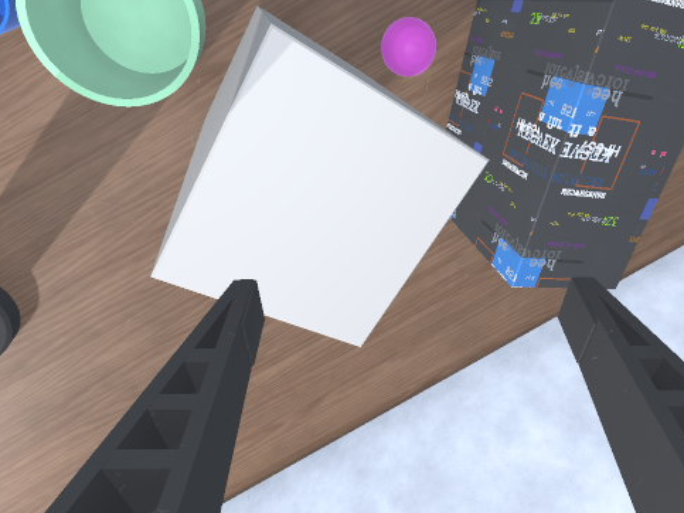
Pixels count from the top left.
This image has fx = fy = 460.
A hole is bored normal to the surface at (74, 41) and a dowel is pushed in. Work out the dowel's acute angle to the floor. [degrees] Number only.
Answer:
2
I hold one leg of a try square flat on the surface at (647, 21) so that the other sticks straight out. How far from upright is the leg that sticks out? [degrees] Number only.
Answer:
0
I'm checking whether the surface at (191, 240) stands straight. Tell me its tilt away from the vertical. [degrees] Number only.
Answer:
90
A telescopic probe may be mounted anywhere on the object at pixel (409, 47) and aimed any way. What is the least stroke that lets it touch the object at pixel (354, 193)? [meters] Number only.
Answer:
0.019
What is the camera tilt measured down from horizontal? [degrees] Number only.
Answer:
59
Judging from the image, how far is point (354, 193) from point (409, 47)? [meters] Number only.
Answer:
0.220
